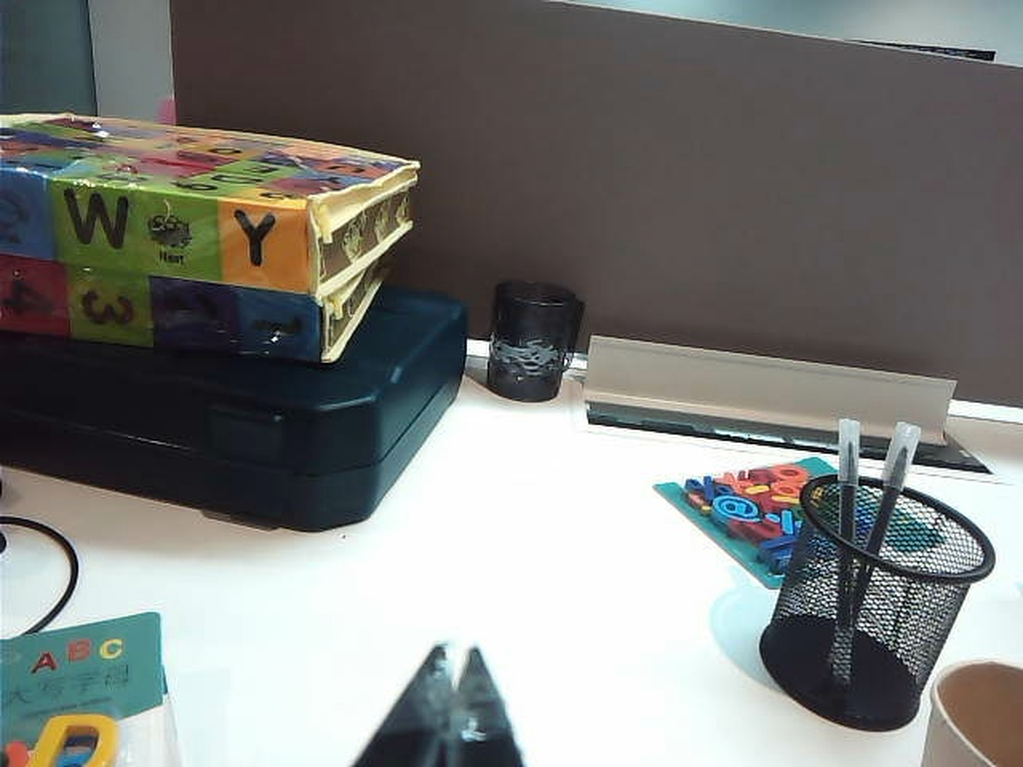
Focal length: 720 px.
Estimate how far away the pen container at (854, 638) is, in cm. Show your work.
Real size ≈ 12.7 cm
Edge pixels: (808, 707), (915, 492)
Size in pixels = √((915 − 808)² + (707 − 492)²) = 240 px
Depth = focal length × real size / size in pixels = 720 × 12.7 / 240 = 38.1 cm
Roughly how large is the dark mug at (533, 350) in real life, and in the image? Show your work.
Real size ≈ 11.8 cm
Edge pixels: (528, 399), (541, 283)
Size in pixels = √((541 − 528)² + (399 − 283)²) = 117 px
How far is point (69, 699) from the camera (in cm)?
28.4
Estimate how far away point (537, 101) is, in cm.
65.6
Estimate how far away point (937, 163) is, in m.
0.67
